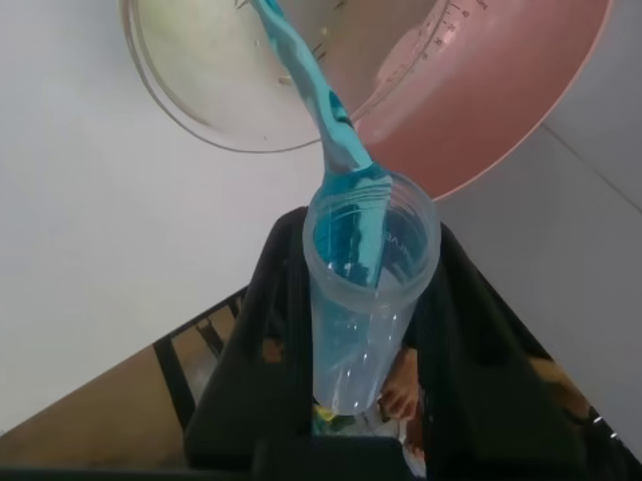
In this image, which is closer: the surface at <451, 91> or the surface at <537, 140>? surface at <451, 91>
Does the surface at <466, 162> or the surface at <209, 51> sit farther from the camera? surface at <466, 162>
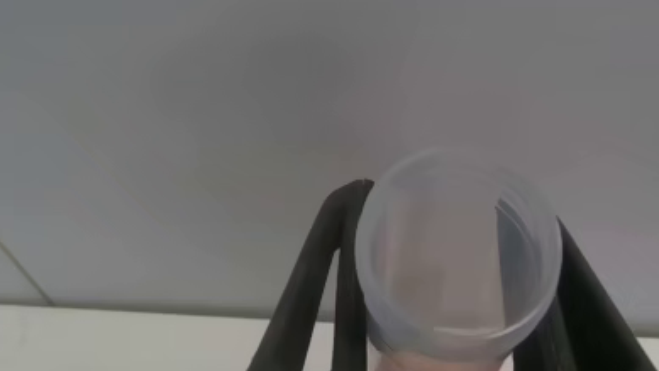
In this image, which is closer: the surface at <546, 77> or the surface at <561, 199>? surface at <546, 77>
Does the surface at <293, 244> or the surface at <493, 105> sit farther from the camera? surface at <293, 244>
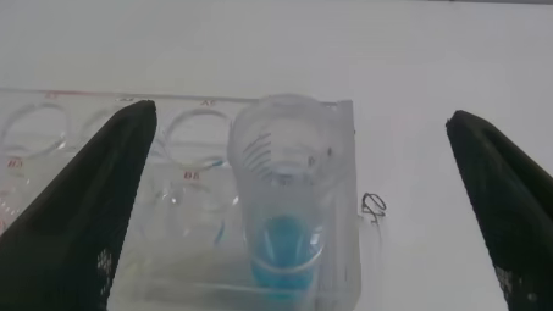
In this image, which is closer: the surface at <357, 62> or the surface at <45, 209>? surface at <45, 209>
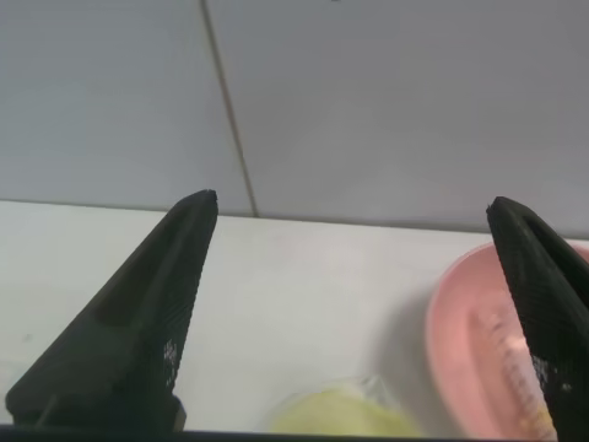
In this image, which is closer: the surface at <428, 174> or the surface at <319, 208>? surface at <428, 174>
